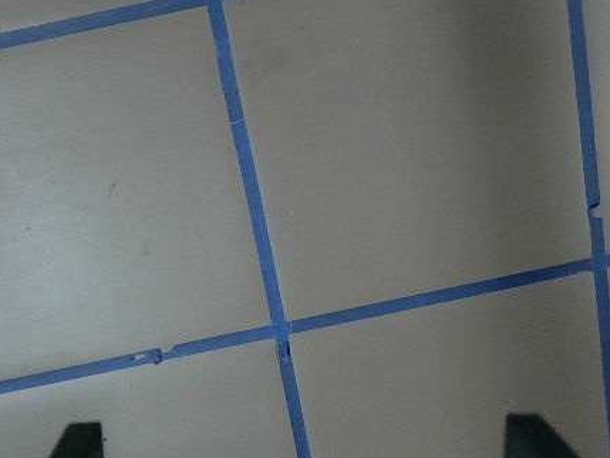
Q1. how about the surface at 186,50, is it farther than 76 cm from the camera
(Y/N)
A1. N

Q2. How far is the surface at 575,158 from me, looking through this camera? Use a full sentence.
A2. The image puts the surface at 575,158 at a depth of 48.3 cm.

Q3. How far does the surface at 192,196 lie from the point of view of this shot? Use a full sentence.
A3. The image puts the surface at 192,196 at a depth of 45.8 cm.

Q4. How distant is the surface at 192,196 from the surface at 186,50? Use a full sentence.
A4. The straight-line distance between the surface at 186,50 and the surface at 192,196 is 10.0 cm.

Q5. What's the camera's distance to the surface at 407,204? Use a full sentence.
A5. The camera is separated from the surface at 407,204 by 47.7 cm.

